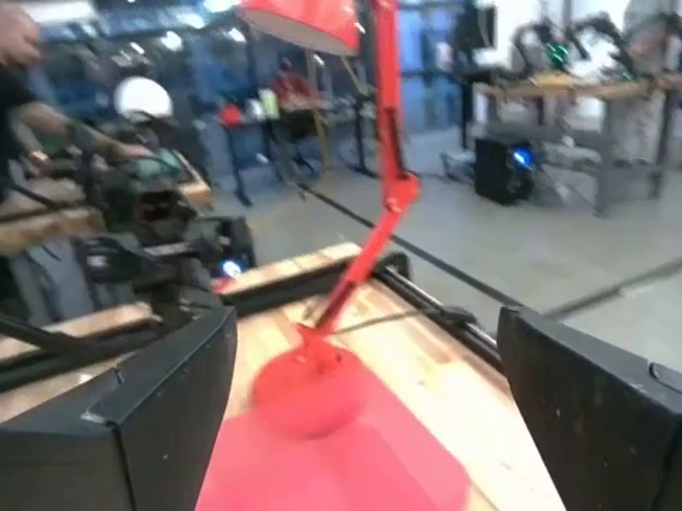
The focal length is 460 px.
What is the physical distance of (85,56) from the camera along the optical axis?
3297 millimetres

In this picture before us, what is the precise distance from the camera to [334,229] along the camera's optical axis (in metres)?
3.25

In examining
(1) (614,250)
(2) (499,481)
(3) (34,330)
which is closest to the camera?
(2) (499,481)

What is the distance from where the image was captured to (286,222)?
11.475 ft

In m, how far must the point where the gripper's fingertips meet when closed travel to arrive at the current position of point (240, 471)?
0.44

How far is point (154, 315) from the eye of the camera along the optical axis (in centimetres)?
75.8

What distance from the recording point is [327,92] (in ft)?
12.40

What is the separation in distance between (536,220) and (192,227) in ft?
9.04

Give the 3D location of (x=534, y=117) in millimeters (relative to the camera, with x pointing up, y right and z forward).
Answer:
(1003, 1402, 3356)

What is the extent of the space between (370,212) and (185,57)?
1913 mm

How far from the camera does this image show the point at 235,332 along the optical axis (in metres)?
0.11

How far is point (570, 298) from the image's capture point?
2.08 meters

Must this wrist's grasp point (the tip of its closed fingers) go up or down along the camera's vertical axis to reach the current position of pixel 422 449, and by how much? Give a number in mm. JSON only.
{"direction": "down", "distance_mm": 184}

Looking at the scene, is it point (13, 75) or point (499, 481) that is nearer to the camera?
point (499, 481)

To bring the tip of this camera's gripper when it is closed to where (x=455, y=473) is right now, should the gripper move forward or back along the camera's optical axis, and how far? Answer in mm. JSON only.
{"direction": "forward", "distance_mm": 341}

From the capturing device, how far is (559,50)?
2.99 metres

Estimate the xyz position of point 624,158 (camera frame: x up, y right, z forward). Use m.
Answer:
(0.616, 1.792, 2.931)

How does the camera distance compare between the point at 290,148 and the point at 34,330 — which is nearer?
the point at 34,330

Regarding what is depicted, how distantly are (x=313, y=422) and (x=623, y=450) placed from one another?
484 mm

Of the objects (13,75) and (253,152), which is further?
(253,152)

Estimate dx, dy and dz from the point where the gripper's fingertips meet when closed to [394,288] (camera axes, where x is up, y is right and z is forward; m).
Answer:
(-0.039, 0.083, 0.699)

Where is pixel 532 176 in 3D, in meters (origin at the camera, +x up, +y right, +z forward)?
(0.533, 1.288, 3.135)

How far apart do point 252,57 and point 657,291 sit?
323.6cm

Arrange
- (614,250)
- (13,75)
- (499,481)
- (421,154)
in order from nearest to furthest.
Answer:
(499,481) → (13,75) → (614,250) → (421,154)

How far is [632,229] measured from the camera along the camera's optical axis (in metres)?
2.65

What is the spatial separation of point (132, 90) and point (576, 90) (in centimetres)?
235.7

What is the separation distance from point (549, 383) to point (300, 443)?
0.47m
